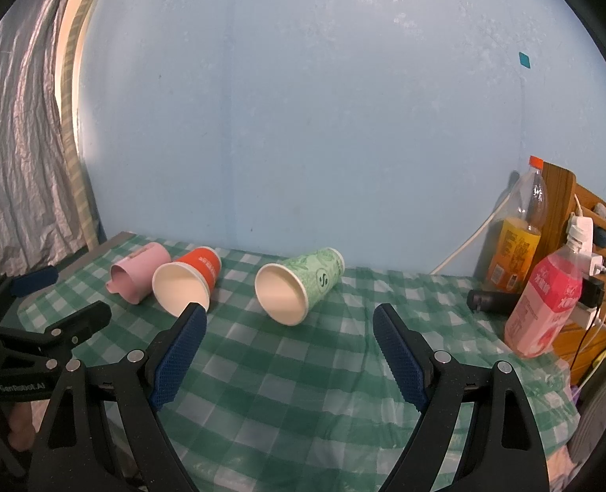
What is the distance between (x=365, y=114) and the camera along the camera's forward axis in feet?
1.11

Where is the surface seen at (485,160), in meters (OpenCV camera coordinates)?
(0.322, -0.148, 0.318)

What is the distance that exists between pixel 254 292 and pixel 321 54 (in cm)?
40.2

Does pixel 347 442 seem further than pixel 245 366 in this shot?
No

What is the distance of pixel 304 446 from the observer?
165mm

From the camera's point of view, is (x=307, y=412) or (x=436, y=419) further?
(x=307, y=412)

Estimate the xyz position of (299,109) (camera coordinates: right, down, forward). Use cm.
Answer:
(-0.4, -22.4, 35.4)

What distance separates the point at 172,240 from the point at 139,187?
0.16 meters

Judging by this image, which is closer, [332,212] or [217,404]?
[217,404]

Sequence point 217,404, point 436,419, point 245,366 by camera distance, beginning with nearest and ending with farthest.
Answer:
point 436,419 < point 217,404 < point 245,366

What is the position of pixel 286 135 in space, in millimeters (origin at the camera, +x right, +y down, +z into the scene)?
(-27, -186, 379)

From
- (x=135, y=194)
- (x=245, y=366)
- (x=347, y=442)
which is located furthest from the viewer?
(x=135, y=194)

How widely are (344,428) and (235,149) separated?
17.55 inches

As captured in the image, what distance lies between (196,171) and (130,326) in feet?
1.04

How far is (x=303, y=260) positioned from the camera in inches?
12.54

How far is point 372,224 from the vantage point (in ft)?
1.38

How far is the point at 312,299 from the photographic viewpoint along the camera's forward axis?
0.954 ft

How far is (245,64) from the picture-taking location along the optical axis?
1.077 feet

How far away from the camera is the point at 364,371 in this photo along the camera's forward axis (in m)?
0.25

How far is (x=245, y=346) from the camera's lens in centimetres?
27.6

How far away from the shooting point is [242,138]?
395 mm

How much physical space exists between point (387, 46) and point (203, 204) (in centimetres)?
45.8

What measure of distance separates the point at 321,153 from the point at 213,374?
358 mm
